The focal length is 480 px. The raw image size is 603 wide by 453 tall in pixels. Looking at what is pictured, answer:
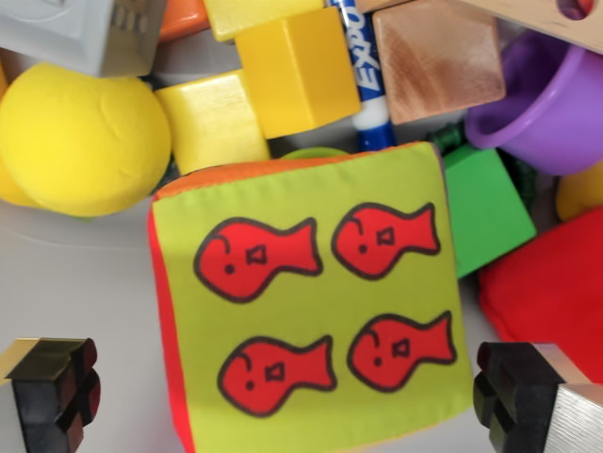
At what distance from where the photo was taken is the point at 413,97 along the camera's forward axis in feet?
0.639

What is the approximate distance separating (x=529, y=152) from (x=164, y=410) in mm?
174

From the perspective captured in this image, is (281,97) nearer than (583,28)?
No

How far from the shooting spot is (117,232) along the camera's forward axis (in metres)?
0.220

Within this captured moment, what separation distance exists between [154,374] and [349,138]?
5.15 inches

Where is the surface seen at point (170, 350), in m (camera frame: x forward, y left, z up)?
(0.123, 0.036, -0.031)

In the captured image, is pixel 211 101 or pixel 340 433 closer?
pixel 340 433

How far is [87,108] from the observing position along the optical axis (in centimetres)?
16.4

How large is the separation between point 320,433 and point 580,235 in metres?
0.134

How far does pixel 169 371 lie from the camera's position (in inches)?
4.96

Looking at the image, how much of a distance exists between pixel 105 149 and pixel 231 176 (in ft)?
0.231

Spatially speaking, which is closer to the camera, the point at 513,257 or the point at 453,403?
the point at 453,403

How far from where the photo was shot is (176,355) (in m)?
0.121

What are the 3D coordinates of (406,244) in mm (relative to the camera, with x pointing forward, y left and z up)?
(125, -26, -4)

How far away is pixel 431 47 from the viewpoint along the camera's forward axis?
0.617ft

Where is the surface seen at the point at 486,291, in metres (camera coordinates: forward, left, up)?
(0.209, -0.078, -0.027)

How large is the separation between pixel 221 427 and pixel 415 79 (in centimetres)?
14.6

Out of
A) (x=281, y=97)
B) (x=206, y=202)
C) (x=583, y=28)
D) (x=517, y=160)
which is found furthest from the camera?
(x=517, y=160)

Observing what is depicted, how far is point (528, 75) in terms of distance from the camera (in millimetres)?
197

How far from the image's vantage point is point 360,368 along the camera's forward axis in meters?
0.122

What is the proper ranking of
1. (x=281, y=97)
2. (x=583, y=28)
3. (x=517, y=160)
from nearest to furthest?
(x=583, y=28)
(x=281, y=97)
(x=517, y=160)

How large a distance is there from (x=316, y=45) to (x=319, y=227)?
91 millimetres

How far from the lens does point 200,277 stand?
117mm
